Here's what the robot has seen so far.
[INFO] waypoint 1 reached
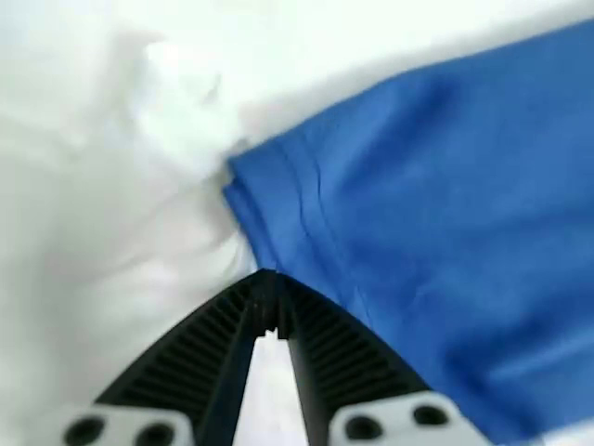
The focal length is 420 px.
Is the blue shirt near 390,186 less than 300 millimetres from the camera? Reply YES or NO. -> YES
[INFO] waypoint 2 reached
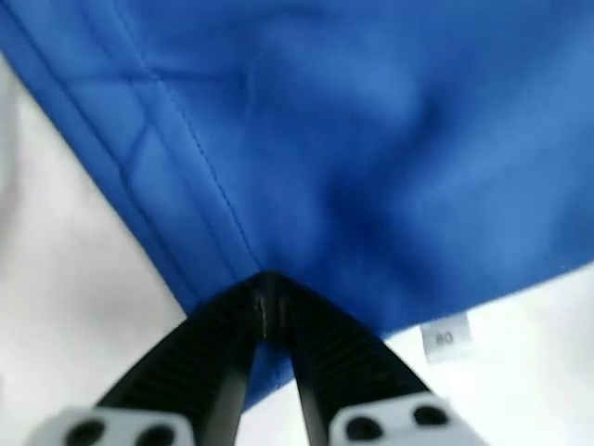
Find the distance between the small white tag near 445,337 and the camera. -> Somewhere near 141 millimetres.
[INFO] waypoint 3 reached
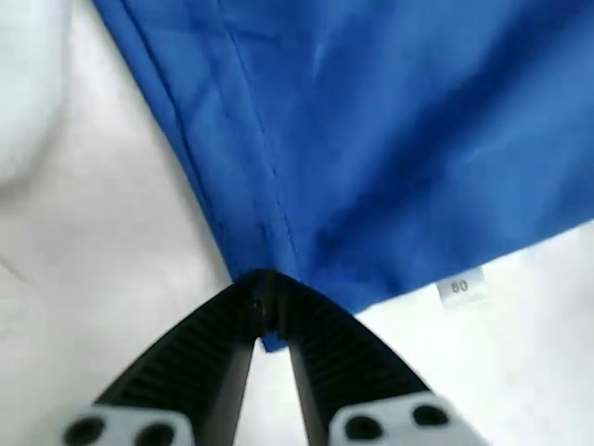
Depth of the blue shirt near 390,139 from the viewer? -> 135 millimetres or so.
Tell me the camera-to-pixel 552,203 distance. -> It's about 138 millimetres away.
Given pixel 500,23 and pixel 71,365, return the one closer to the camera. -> Pixel 500,23.
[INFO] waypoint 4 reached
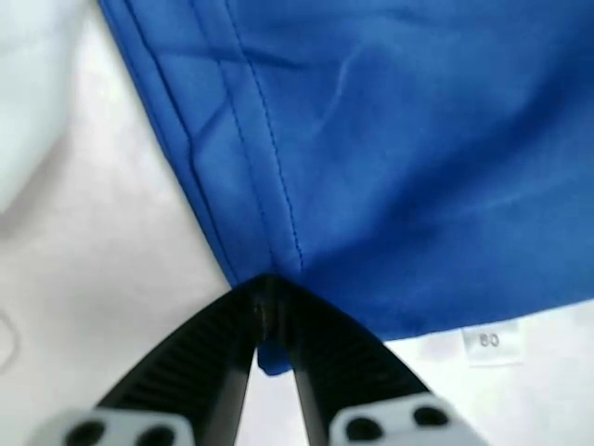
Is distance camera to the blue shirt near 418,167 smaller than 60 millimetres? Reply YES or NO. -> NO
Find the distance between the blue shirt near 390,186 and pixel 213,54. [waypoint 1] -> Somewhere around 73 millimetres.
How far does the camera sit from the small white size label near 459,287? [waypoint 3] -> That's 155 millimetres.
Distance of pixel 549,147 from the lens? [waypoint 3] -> 134 millimetres, roughly.
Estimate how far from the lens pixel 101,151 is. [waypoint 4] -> 126 millimetres.
